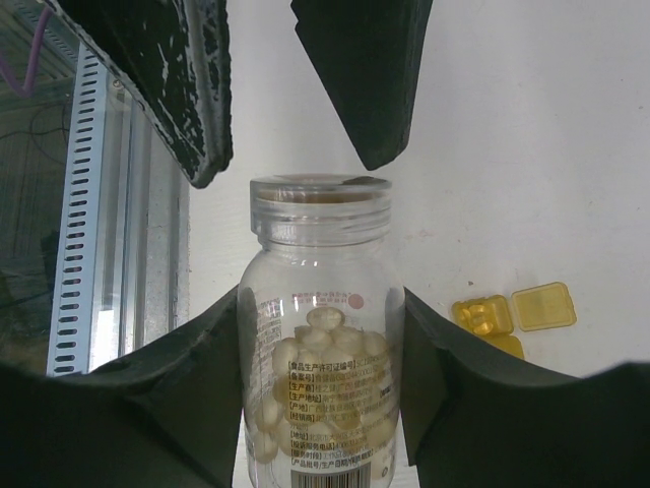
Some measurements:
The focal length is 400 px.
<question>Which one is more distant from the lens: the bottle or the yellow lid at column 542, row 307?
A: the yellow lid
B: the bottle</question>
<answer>A</answer>
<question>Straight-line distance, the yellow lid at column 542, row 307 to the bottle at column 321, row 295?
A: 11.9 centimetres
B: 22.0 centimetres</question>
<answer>B</answer>
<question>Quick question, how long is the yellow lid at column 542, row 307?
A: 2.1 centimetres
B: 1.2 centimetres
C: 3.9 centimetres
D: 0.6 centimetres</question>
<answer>C</answer>
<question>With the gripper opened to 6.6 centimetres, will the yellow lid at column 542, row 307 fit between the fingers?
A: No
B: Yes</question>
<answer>B</answer>
